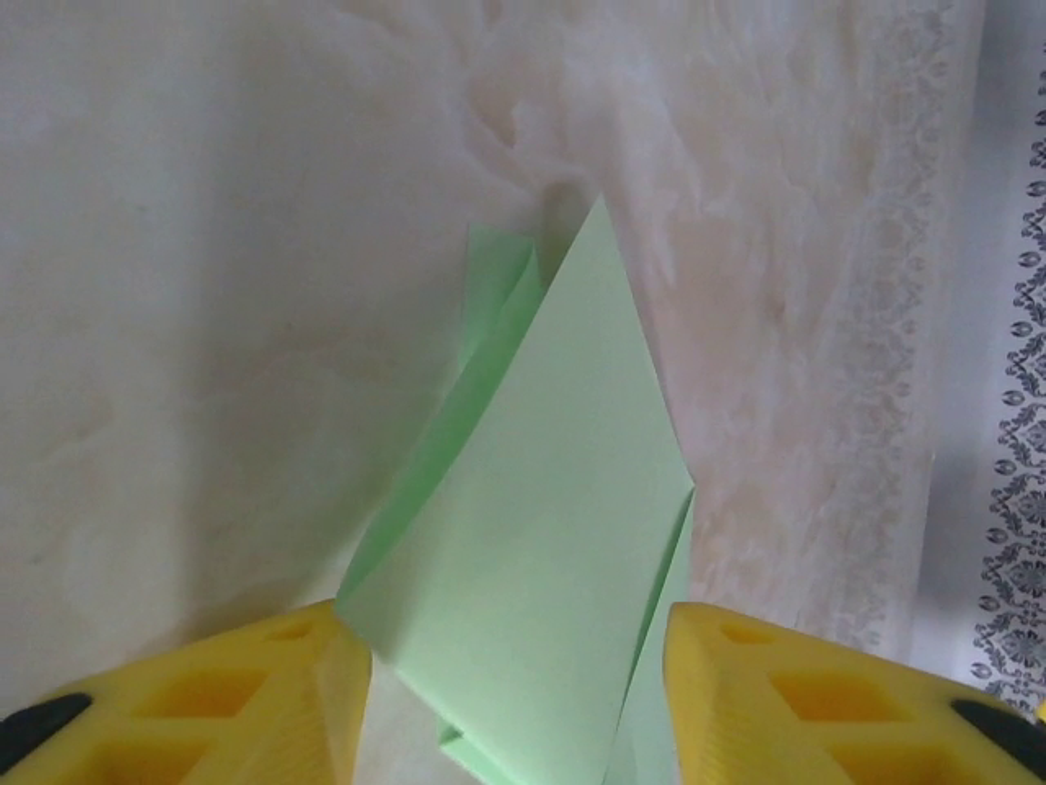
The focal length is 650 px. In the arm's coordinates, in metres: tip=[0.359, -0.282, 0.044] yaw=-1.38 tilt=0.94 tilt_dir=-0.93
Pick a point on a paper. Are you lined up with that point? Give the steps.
Paper: pixel (514, 565)
Spot straight below the gripper: (453, 608)
Error right in the image ≈ 0.017 m
Error up in the image ≈ 0.002 m
Image right, in the arm's axes = (cos(yaw), sin(yaw)) = (cos(-1.38), sin(-1.38)) = (0.190, -0.982)
Image up, in the arm's axes = (-sin(yaw), cos(yaw)) = (0.982, 0.190)
Move = error right × image right + error up × image up = 0.017 × (0.190, -0.982) + 0.002 × (0.982, 0.190) = (0.005, -0.016) m
New position = tip + move = (0.359, -0.282) + (0.005, -0.016) = (0.364, -0.298) m
Distance to move = √(0.005² + (-0.016)²) = 0.017 m
Lined up (within 0.02 m)? 0.017 < 0.02, so yes
